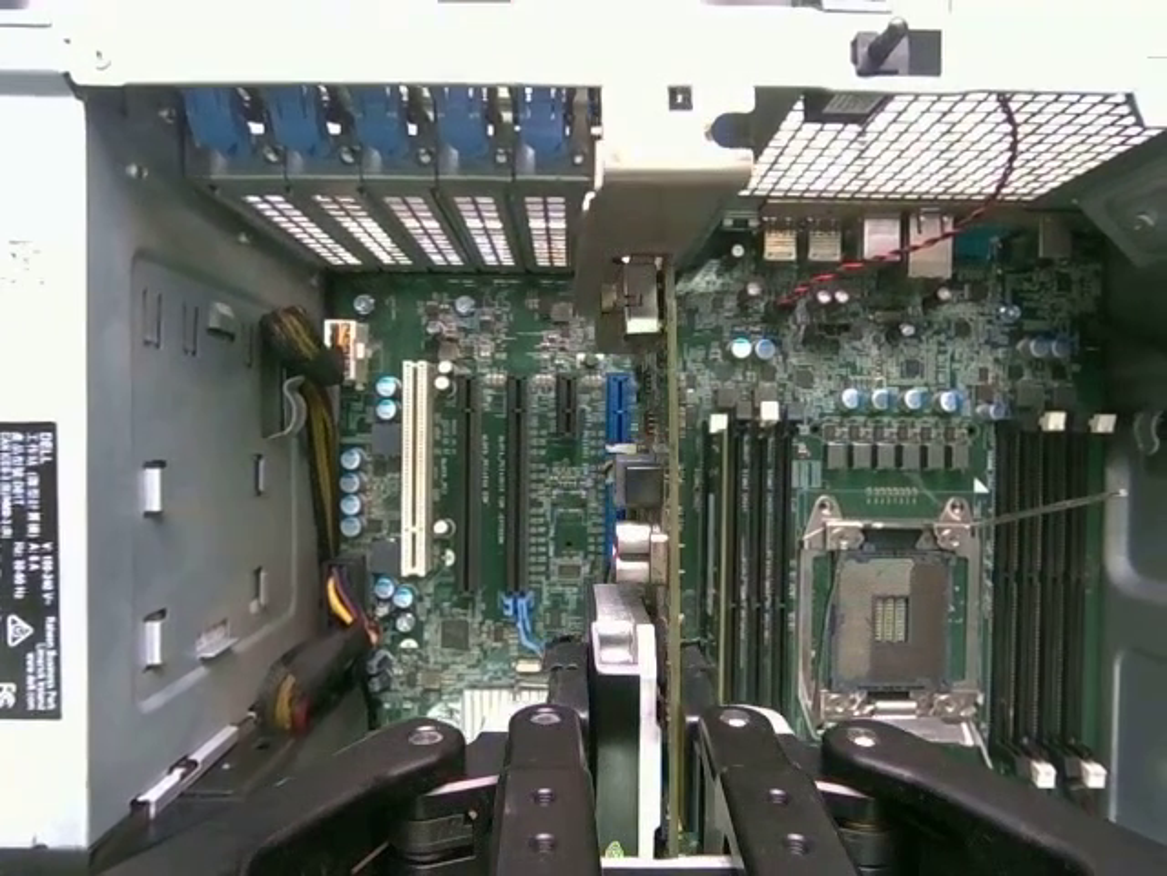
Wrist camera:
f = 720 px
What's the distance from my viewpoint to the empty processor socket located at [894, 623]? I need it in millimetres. 299 millimetres
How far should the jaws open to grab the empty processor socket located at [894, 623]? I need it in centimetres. 5 centimetres
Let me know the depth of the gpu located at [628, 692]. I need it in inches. 5 inches
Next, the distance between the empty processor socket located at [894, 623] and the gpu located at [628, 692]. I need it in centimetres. 22 centimetres
